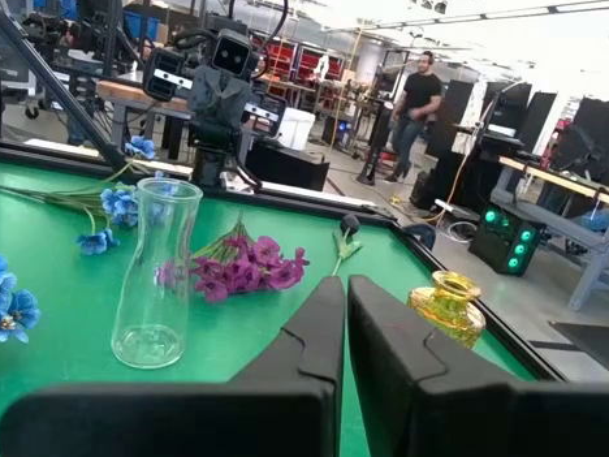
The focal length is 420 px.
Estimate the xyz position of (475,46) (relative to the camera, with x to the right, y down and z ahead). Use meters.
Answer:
(1.978, -2.105, 4.846)

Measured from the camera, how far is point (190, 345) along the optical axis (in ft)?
1.21

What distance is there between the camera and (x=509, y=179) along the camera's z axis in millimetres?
3781

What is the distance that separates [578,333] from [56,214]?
10.054ft

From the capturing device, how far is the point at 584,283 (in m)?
3.05

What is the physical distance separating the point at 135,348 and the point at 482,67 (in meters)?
5.38

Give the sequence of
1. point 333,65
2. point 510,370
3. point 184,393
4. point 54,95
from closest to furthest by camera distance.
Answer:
1. point 184,393
2. point 510,370
3. point 54,95
4. point 333,65

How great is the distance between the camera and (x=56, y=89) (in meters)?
0.64

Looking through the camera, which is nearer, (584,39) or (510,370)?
(510,370)

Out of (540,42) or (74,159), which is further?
(540,42)

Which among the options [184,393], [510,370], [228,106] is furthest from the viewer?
[228,106]

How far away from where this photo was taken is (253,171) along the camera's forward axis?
2869 millimetres

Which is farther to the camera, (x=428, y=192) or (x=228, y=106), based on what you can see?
(x=428, y=192)

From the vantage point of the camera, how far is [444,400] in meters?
0.05

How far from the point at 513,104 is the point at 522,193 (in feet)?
2.85

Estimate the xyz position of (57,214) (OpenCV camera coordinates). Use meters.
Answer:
(-0.321, -0.019, 0.540)

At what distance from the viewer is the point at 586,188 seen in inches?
118.20

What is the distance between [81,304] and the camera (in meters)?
0.38

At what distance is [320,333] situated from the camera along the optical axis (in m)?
0.07

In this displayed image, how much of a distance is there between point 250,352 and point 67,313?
16.5 cm

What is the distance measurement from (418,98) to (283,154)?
2.46 meters

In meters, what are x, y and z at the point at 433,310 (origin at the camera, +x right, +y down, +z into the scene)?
(0.118, 0.074, 0.383)

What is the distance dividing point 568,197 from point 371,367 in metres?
4.02
